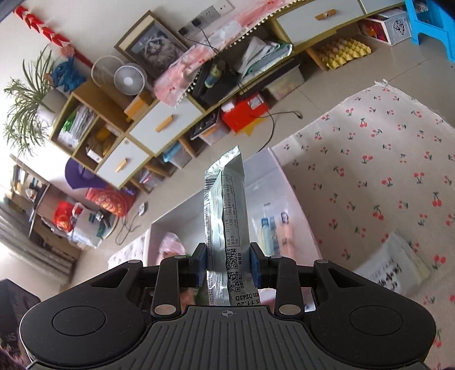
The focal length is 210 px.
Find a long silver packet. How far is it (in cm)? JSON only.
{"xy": [229, 280], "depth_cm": 11.6}
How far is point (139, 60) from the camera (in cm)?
93.0
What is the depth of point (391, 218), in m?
0.176
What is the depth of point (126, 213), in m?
1.475
